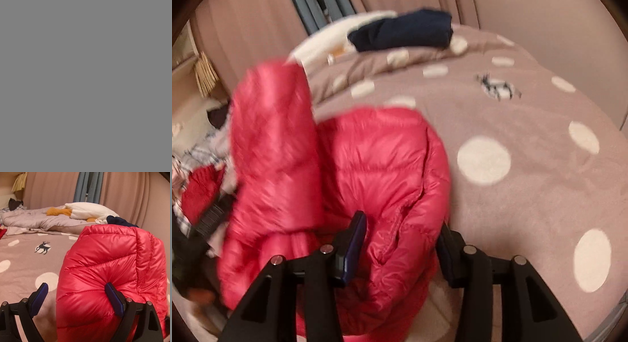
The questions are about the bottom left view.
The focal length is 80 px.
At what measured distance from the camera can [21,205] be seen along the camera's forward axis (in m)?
0.776

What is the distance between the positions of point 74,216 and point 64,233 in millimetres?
239

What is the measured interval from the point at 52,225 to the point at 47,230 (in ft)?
0.144

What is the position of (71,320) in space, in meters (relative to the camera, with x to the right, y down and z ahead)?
(-0.013, 0.071, 0.070)

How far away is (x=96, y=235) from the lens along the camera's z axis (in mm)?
127

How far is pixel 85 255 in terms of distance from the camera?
114 mm

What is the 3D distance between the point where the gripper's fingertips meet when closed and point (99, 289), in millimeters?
42

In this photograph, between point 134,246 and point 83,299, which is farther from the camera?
point 134,246

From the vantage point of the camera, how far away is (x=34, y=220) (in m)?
0.485

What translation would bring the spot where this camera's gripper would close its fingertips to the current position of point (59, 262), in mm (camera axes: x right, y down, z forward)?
(-73, -23, 135)

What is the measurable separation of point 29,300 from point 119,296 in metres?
0.098

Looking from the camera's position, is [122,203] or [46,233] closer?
[46,233]

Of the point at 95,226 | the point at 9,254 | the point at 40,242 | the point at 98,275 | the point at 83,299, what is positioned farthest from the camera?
the point at 40,242

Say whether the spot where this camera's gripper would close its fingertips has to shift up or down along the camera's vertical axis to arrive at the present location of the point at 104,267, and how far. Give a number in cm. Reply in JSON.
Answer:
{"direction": "up", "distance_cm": 2.8}

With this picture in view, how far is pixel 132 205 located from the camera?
3.200 ft

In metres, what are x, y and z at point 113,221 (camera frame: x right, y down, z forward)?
(0.198, -0.245, 0.497)

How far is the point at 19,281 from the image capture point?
161 mm

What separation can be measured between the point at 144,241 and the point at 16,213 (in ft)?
3.525

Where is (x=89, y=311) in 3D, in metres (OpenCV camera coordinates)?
(0.006, 0.059, 0.074)

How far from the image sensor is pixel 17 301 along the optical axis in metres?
0.116

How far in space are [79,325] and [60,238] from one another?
1.310ft

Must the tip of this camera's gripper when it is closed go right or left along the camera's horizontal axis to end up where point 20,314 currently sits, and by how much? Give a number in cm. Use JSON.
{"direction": "left", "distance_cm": 4.0}

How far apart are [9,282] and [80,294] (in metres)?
0.213

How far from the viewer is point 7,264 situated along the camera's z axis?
188 mm

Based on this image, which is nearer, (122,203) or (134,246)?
(134,246)

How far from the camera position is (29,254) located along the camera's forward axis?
26.0cm

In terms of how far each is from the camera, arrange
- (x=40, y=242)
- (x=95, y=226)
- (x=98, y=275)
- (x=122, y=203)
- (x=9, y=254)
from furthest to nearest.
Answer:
(x=122, y=203)
(x=40, y=242)
(x=9, y=254)
(x=95, y=226)
(x=98, y=275)
